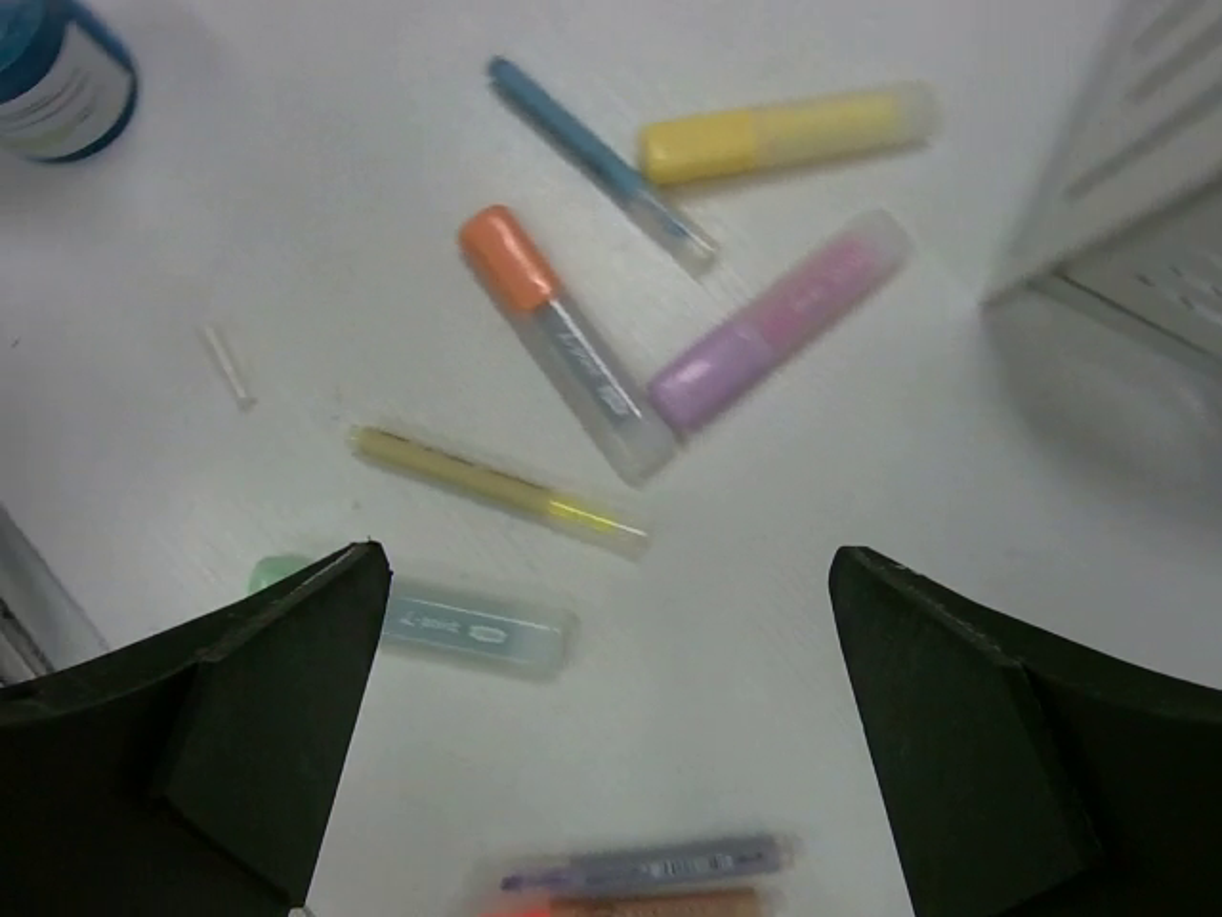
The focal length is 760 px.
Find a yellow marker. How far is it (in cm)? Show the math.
Location: (736, 142)
Opposite edges: (783, 105), (792, 164)
Size in the image = √((792 - 783)² + (164 - 105)²) = 60 px
Real size ≈ 2.2 cm
Distance = focal length × real size / size in the image = 760 × 2.2 / 60 = 27.9 cm
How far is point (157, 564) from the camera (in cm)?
28.5
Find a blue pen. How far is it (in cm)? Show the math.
Location: (631, 190)
Opposite edges: (491, 61), (709, 265)
Size in the image = √((709 - 491)² + (265 - 61)²) = 299 px
Real size ≈ 11.8 cm
Distance = focal length × real size / size in the image = 760 × 11.8 / 299 = 30.0 cm
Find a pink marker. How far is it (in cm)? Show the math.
Location: (774, 325)
Opposite edges: (760, 295), (801, 346)
Size in the image = √((801 - 760)² + (346 - 295)²) = 65 px
Real size ≈ 2.4 cm
Distance = focal length × real size / size in the image = 760 × 2.4 / 65 = 28.1 cm
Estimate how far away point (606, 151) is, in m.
0.291
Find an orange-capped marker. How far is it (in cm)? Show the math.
Location: (566, 344)
Opposite edges: (474, 218), (656, 468)
Size in the image = √((656 - 474)² + (468 - 218)²) = 309 px
Real size ≈ 11.7 cm
Distance = focal length × real size / size in the image = 760 × 11.7 / 309 = 28.8 cm
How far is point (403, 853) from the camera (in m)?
0.275
